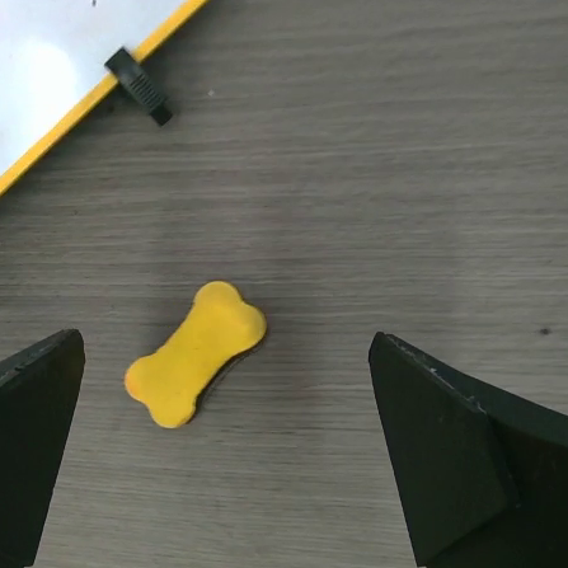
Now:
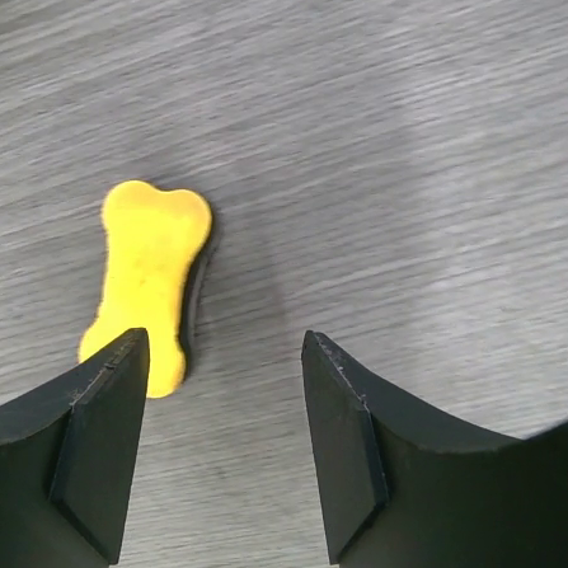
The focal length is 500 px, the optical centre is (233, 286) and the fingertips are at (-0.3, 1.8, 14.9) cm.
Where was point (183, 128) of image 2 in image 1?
[262, 251]
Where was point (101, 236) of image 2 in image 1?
[184, 307]
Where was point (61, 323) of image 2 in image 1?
[133, 359]
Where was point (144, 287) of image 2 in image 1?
[195, 352]
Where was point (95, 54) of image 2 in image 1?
[217, 183]
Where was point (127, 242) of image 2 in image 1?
[201, 319]
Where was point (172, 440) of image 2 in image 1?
[188, 470]
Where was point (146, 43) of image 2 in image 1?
[254, 187]
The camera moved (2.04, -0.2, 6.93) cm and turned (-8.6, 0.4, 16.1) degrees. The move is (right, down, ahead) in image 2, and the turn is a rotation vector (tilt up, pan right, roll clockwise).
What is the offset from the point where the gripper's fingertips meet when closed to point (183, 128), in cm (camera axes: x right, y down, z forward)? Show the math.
In image 1: (262, 251)
Lens distortion: small
Corrected for the turn = (262, 251) rotated by (8.6, -0.4, -16.1) degrees = (237, 169)
Disparity in x = 237 - 183 = 54 px
Pixels from centre = 237 - 233 = 4 px
Depth = (focal length × move right - pixels from centre × move ahead) / disparity = (500 × 2.04 - 4 × 6.93) / 54 = (1020 - 27.72) / 54 = 992.28 / 54 = 18.4 cm
Right of the camera = (x - centre x) × depth / focal length = (183 - 233) × 18.4 / 500 = -1.8 cm
Down from the camera = (y - centre y) × depth / focal length = (128 - 286) × 18.4 / 500 = -5.8 cm
From the fingertips = (right, down, depth) - fingertips = (-1.8, -5.8, 18.4) - (-0.3, 1.8, 14.9) = (-1.5, -7.6, 3.5) cm
Between the fingers? no
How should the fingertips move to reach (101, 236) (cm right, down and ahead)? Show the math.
In image 1: (184, 307)
Lens distortion: small
Corrected for the turn = (184, 307) rotated by (8.6, -0.4, -16.1) degrees = (178, 246)
Disparity in x = 178 - 101 = 77 px
Pixels from centre = 178 - 233 = -55 px
Depth = (focal length × move right - pixels from centre × move ahead) / disparity = (500 × 2.04 - (-55) × 6.93) / 77 = (1020 - (-381.15)) / 77 = 1401.15 / 77 = 18.2 cm
Right of the camera = (x - centre x) × depth / focal length = (101 - 233) × 18.2 / 500 = -4.8 cm
Down from the camera = (y - centre y) × depth / focal length = (236 - 286) × 18.2 / 500 = -1.8 cm
From the fingertips = (right, down, depth) - fingertips = (-4.8, -1.8, 18.2) - (-0.3, 1.8, 14.9) = (-4.5, -3.6, 3.3) cm
Between the fingers? no
